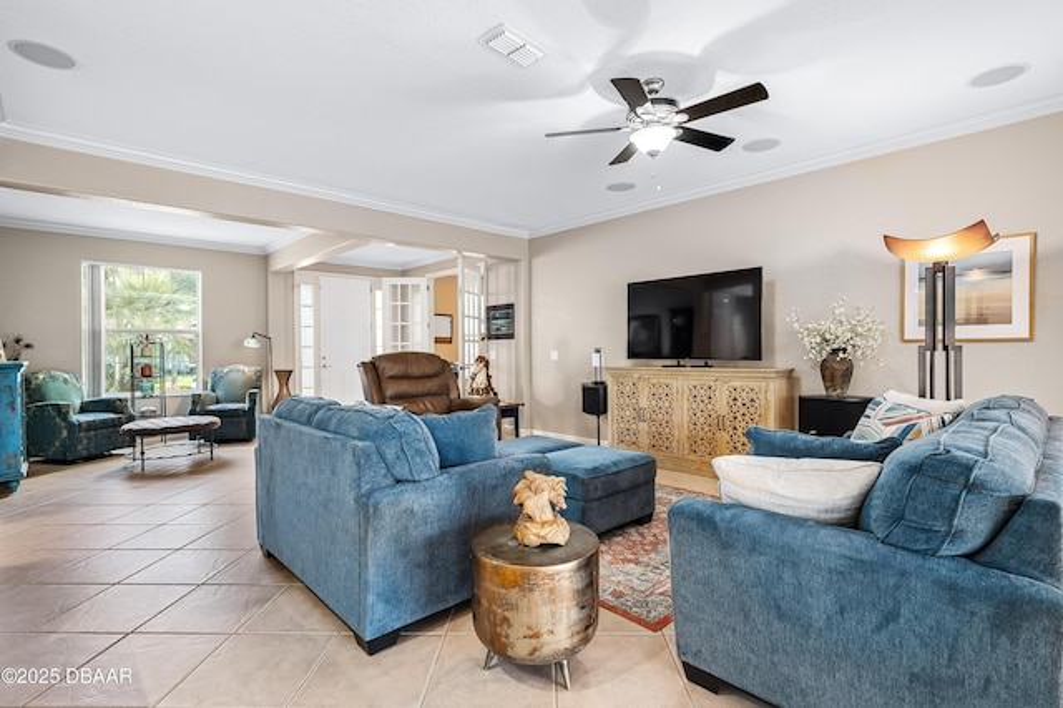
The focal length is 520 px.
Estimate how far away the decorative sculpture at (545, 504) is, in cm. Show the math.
Edges: (533, 471), (533, 547)
True span ≈ 26.0 cm
Span in pixels = 547 - 471 = 76 px
Depth = focal length × true span / span in pixels = 520 × 26.0 / 76 = 177.9 cm
